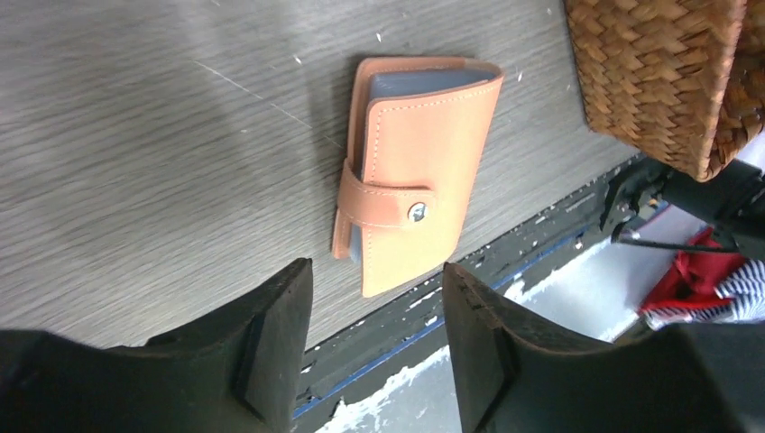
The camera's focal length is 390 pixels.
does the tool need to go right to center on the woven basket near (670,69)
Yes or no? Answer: yes
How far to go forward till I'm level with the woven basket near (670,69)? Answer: around 3.2 in
